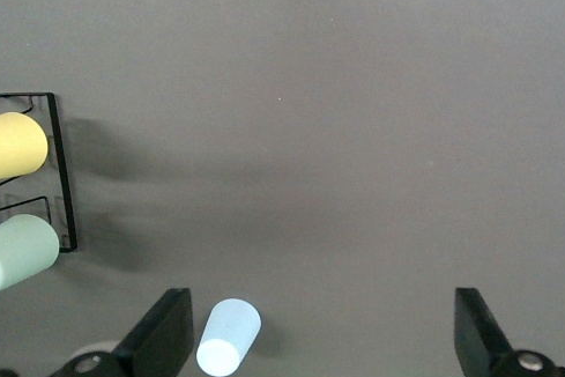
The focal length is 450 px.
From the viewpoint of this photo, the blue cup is 58.2 centimetres away.
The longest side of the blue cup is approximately 10.9 centimetres.
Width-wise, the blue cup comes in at 6.6 centimetres.
